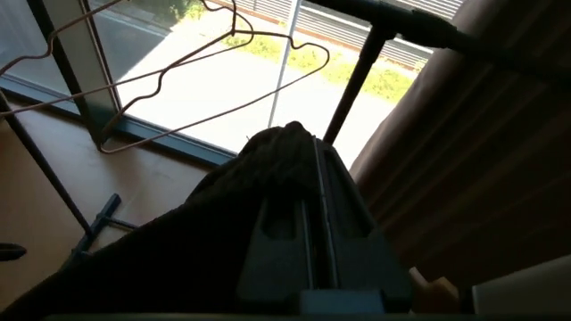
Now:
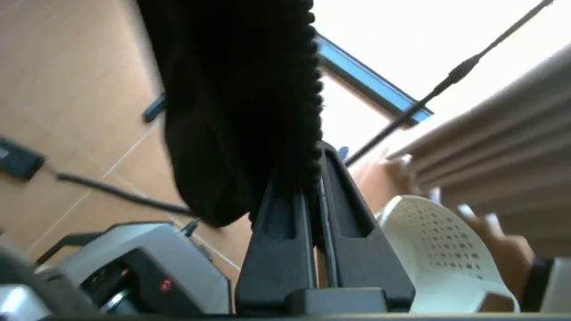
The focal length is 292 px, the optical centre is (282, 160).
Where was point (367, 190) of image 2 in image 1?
hidden
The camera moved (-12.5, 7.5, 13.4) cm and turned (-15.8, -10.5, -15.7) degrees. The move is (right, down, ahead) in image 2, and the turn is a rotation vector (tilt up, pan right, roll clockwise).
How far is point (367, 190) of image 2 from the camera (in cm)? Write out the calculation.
Same point in image 1: hidden, so can't triangulate
Depth ≈ 124.8 cm
